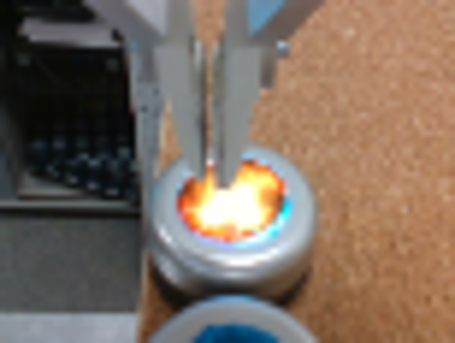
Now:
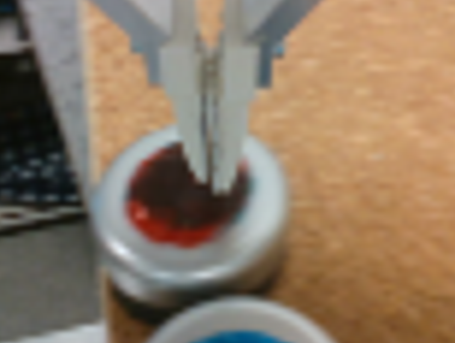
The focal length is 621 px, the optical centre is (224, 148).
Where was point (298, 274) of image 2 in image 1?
[314, 297]
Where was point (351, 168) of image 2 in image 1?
[384, 215]
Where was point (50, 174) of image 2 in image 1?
[115, 168]
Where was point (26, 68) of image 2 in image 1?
[115, 66]
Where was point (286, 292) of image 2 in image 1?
[302, 310]
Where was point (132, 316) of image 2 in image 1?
[163, 298]
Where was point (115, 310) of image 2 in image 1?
[152, 288]
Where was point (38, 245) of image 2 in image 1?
[89, 233]
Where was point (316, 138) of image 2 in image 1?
[358, 182]
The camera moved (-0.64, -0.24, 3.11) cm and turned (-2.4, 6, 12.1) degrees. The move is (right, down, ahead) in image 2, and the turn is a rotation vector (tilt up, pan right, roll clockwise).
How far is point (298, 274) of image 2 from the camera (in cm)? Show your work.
Match in image 1: (314, 297)
Lens distortion: small
With the camera's turn undone = (314, 297) rotated by (2.4, -6, -12.1) degrees = (274, 253)
Disparity in x = 274 - 298 = -24 px
Pixels from centre = 274 - 224 = 50 px
Depth = (focal length * move right - pixels from centre * move ahead) / disparity = (621 * (-0.64) - 50 * 3.11) / (-24) = (-397.44 - 155.5) / (-24) = -552.94 / (-24) = 23.0 cm
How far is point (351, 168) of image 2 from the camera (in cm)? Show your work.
Match in image 1: (384, 215)
Lens distortion: small
With the camera's turn undone = (384, 215) rotated by (2.4, -6, -12.1) degrees = (324, 160)
Disparity in x = 324 - 351 = -27 px
Pixels from centre = 324 - 224 = 100 px
Depth = (focal length * move right - pixels from centre * move ahead) / disparity = (621 * (-0.64) - 100 * 3.11) / (-27) = (-397.44 - 311) / (-27) = -708.44 / (-27) = 26.2 cm
